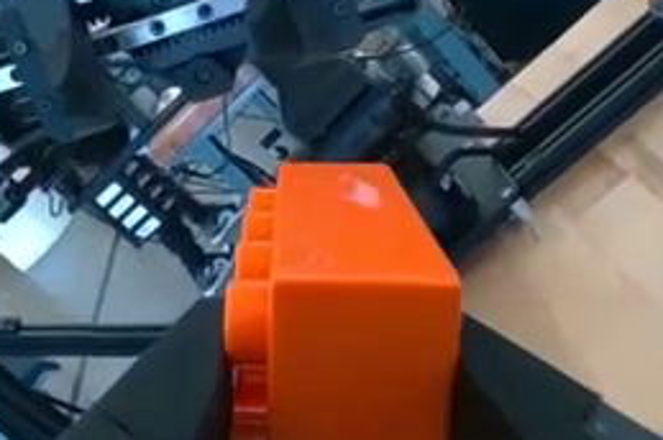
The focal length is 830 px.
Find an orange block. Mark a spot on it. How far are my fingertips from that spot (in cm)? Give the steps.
Where the fingertips would meet: at (334, 331), depth ≈ 10.9 cm
Orange block: at (344, 295), depth ≈ 8.4 cm
Ahead = object depth - fingertip depth = 8.4 - 10.9 = -2.5 cm
Right of the fingertips ≈ -0.1 cm
Down from the fingertips ≈ -0.8 cm
Distance = sqrt(ahead^2 + right^2 + down^2) = sqrt((-2.5)^2 + (-0.1)^2 + (-0.8)^2) = 2.6 cm
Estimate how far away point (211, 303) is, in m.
0.100
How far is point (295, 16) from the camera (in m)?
0.297
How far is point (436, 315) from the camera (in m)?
0.084
